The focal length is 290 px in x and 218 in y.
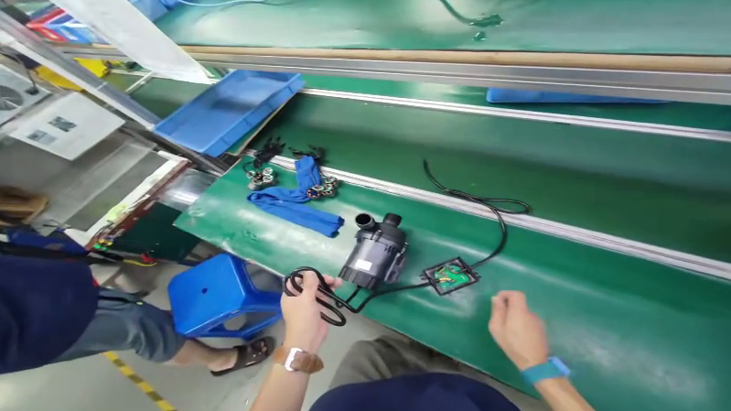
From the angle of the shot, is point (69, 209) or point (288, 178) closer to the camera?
point (288, 178)

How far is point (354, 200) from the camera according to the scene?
83.1 centimetres

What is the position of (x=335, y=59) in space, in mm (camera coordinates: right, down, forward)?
(-45, -285, 394)

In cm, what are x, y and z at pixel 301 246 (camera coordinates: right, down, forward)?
(-17.7, 14.7, 80.4)

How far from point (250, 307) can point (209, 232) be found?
1.574ft

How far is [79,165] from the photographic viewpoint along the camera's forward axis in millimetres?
1198

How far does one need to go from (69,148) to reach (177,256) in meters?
0.735

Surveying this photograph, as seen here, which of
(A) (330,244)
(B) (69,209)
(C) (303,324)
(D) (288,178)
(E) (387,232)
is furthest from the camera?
(B) (69,209)

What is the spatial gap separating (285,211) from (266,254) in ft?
0.543

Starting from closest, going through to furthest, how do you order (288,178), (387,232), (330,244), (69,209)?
(387,232) < (330,244) < (288,178) < (69,209)

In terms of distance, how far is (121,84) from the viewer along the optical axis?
2.172 m

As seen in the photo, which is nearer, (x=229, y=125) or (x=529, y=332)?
(x=529, y=332)

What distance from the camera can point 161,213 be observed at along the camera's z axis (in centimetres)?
111.3

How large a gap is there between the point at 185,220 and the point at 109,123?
2.706 ft

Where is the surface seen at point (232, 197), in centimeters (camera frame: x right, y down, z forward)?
(-44.7, -3.6, 93.9)

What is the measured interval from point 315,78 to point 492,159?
2.837ft

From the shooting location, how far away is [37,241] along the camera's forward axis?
1.571m

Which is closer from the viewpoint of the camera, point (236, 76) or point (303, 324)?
point (303, 324)

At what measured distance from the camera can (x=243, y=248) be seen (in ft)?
2.758

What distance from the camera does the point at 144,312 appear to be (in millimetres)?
1037

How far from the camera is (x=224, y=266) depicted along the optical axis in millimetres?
1196

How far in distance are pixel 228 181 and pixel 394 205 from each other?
614 mm

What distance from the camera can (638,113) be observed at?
784 millimetres
